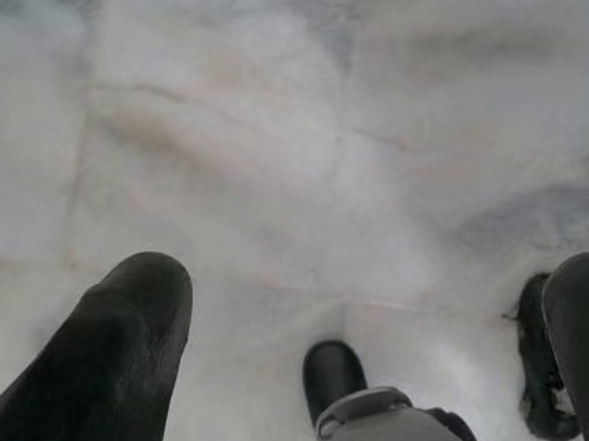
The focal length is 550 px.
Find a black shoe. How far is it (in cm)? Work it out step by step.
Location: (332, 365)
Endpoints: (305, 391), (355, 356)
Apparent size = sqrt((355 - 305)^2 + (391 - 356)^2) = 61 px
True size: about 6.5 cm
Depth = focal length * true size / apparent size = 550 * 6.5 / 61 = 58.6 cm
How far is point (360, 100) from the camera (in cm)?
59.7
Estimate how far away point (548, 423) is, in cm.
59.7
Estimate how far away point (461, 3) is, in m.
0.604
